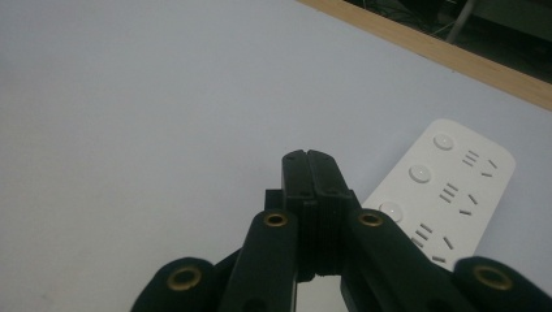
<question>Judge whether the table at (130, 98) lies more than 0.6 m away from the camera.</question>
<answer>no</answer>
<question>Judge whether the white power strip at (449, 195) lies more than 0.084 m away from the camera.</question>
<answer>yes</answer>
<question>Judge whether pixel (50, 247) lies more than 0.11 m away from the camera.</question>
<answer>yes</answer>
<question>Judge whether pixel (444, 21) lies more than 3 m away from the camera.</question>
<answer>no</answer>
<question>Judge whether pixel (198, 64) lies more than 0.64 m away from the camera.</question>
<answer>no</answer>
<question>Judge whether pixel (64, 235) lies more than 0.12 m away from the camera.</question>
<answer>yes</answer>
